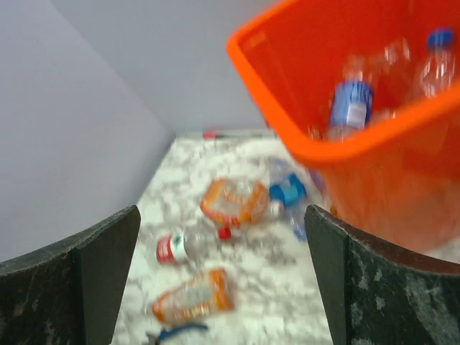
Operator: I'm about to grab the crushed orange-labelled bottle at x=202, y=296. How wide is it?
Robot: I'd put it at 73 millimeters.
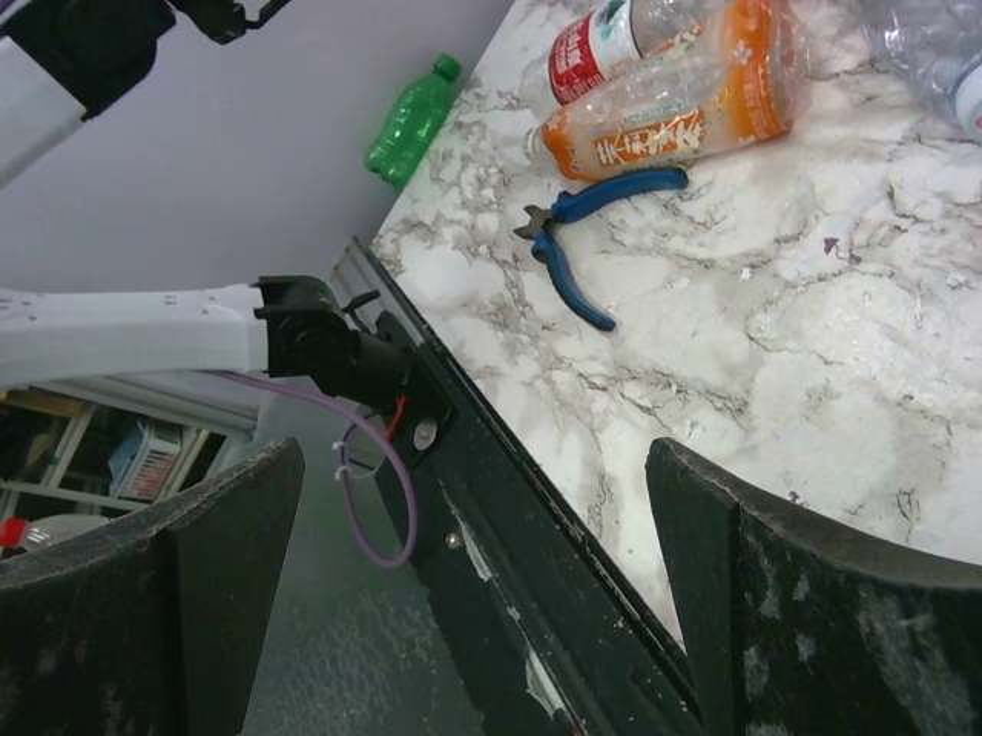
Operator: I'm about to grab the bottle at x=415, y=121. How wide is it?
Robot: I'd put it at 57 millimeters.
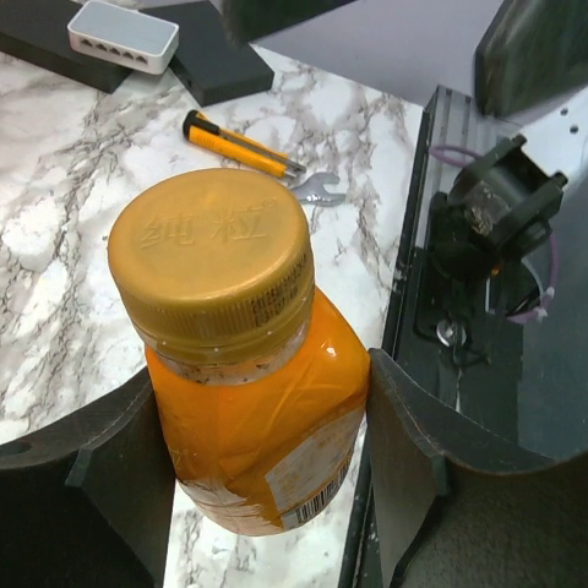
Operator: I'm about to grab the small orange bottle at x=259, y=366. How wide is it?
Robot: I'd put it at 48 millimeters.
